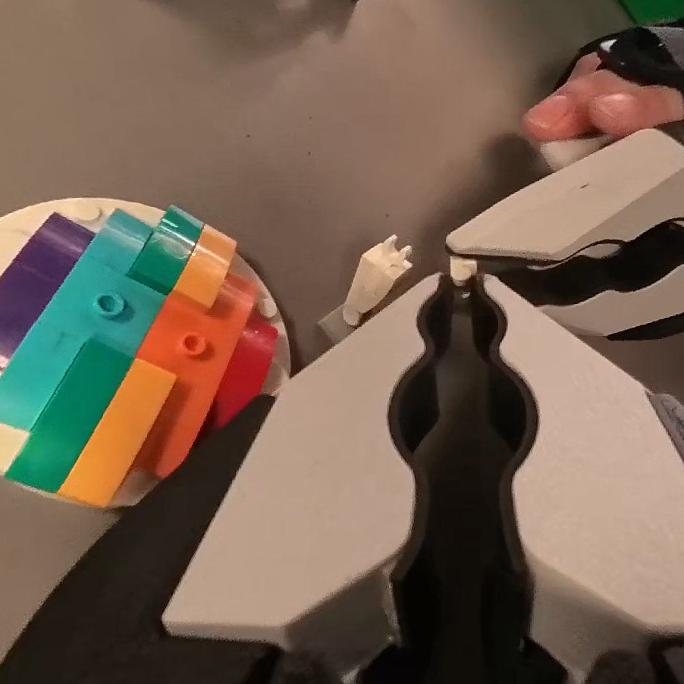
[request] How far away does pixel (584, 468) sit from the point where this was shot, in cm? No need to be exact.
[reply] 8
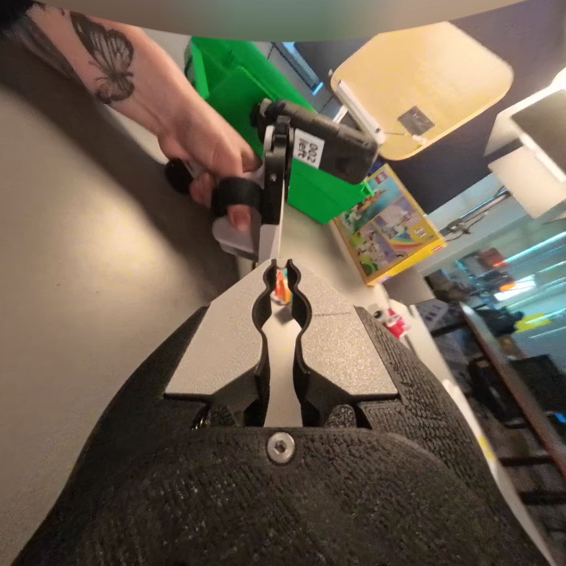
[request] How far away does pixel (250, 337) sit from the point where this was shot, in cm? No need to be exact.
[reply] 8
